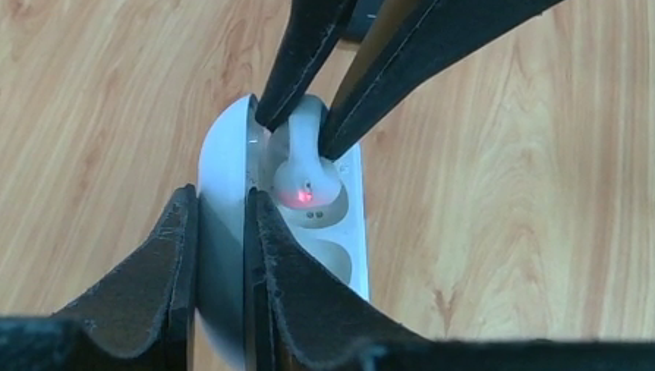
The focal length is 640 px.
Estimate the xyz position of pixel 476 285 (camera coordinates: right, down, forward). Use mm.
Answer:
(83, 56, 387)

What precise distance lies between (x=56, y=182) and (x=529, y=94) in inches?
12.52

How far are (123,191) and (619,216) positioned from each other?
30.3cm

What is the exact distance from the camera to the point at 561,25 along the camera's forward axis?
0.455m

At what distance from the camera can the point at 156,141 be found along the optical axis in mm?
416

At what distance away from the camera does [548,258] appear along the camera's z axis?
394mm

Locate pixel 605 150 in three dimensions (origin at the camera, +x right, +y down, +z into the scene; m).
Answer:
(0.170, -0.023, 0.420)

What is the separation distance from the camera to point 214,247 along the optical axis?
135mm

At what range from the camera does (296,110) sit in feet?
0.518

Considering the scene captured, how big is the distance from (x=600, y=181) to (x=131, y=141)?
297 mm

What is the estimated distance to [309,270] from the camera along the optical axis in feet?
0.323

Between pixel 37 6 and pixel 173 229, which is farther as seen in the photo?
pixel 37 6

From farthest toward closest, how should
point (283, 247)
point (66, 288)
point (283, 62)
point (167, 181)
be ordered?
point (167, 181) → point (66, 288) → point (283, 62) → point (283, 247)

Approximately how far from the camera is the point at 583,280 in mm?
389

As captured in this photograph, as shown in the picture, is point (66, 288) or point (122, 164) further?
point (122, 164)

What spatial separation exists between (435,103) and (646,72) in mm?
138

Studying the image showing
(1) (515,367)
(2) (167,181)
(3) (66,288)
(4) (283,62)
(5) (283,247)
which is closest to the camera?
(1) (515,367)

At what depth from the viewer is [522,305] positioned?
1.257 feet

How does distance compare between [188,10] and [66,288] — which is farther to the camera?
[188,10]

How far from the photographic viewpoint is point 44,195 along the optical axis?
1.312 feet

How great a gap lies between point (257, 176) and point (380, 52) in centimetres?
4.3

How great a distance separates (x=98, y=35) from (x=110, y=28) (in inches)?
0.41

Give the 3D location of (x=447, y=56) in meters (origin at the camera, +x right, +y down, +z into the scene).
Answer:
(0.021, -0.023, 0.117)
